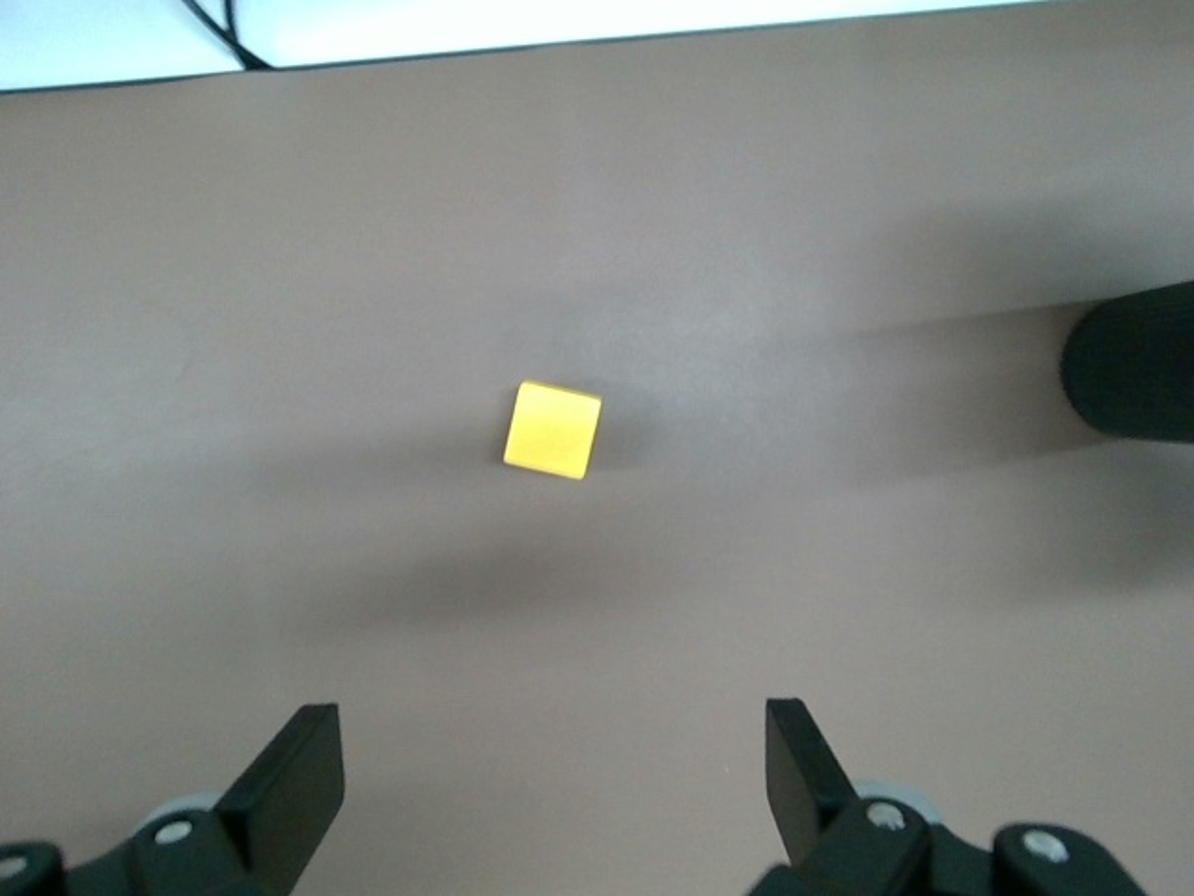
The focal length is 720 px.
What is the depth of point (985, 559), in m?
0.49
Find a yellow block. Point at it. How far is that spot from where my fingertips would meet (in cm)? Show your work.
Where the fingertips would meet: pixel (554, 713), depth ≈ 16.4 cm
Yellow block: pixel (553, 428), depth ≈ 43.8 cm
Forward = object depth − fingertip depth = 43.8 − 16.4 = 27.4 cm
Right of the fingertips ≈ -1.9 cm
Down from the fingertips ≈ -7.3 cm
Distance = √(forward² + right² + down²) = √(27.4² + (-1.9)² + (-7.3)²) = 28.4 cm
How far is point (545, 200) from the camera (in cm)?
47.9
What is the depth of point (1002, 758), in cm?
50.2
